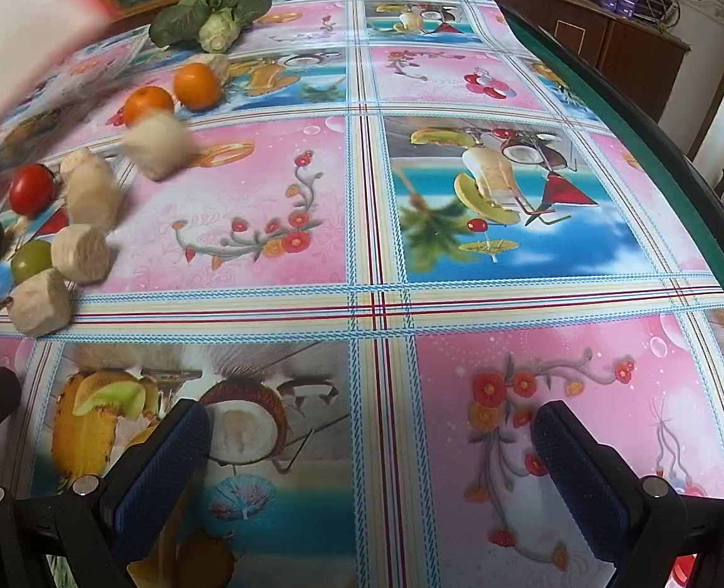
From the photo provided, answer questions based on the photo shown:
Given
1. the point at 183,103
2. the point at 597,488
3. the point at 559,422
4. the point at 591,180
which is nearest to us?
the point at 597,488

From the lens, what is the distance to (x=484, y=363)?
121 millimetres

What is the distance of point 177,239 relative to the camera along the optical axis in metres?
0.156

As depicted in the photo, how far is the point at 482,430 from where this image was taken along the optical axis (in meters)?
0.107

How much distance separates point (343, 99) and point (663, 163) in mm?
230

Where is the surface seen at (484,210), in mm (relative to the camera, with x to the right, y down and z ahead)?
(55, -37, 164)

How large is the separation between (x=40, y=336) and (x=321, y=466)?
0.448ft

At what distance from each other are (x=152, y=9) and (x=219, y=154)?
3.874 feet

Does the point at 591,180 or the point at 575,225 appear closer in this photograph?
the point at 575,225

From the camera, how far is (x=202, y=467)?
0.101 meters

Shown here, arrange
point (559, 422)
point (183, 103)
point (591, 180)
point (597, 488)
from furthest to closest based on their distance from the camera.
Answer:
point (183, 103) → point (591, 180) → point (559, 422) → point (597, 488)

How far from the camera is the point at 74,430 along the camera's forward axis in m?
0.104

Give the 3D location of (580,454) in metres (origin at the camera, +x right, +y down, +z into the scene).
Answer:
(0.052, 0.039, 0.076)

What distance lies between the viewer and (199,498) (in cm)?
9.5

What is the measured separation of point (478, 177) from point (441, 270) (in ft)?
0.216

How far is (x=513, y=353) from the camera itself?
0.402 ft

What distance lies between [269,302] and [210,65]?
21.0 centimetres

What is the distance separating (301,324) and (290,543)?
2.83 inches

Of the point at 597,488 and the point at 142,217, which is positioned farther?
the point at 142,217

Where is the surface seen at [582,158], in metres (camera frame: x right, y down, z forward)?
(0.132, -0.081, 0.193)

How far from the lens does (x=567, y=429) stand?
85 millimetres

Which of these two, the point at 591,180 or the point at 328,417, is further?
the point at 591,180

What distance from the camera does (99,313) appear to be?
0.439 feet
